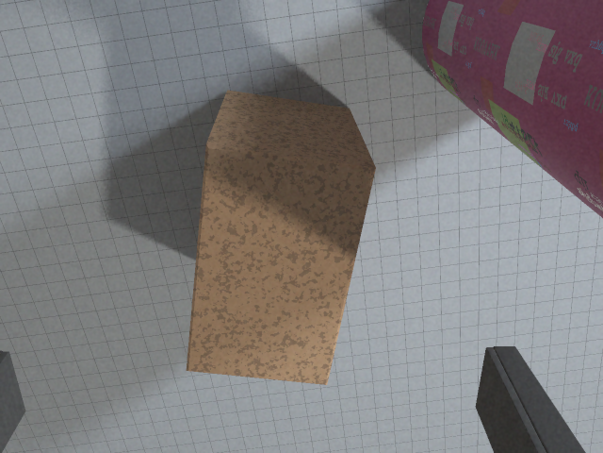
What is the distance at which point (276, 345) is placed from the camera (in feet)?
0.577

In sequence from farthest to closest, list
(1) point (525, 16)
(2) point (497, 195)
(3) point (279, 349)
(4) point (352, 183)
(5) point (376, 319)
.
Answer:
(5) point (376, 319) > (2) point (497, 195) > (3) point (279, 349) > (4) point (352, 183) > (1) point (525, 16)

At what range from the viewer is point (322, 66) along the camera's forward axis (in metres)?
0.205

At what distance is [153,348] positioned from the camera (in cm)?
25.7

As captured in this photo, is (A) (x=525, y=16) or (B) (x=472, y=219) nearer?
(A) (x=525, y=16)

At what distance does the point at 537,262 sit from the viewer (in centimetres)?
24.4

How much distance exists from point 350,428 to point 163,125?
0.172m

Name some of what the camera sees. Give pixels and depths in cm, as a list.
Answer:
- can [529, 78]: 11.2 cm
- box [276, 238]: 16.0 cm

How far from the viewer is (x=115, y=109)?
0.686 feet

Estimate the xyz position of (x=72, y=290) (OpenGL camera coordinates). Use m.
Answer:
(-0.098, -0.027, -0.242)

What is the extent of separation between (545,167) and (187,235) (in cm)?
15.1

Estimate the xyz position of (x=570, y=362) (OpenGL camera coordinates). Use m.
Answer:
(0.127, -0.064, -0.268)

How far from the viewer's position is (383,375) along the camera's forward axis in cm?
26.8

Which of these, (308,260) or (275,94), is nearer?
(308,260)

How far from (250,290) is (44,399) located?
159 mm

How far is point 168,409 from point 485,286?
15.9 cm

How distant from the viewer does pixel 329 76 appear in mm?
207

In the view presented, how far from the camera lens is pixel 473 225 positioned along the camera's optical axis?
235 millimetres
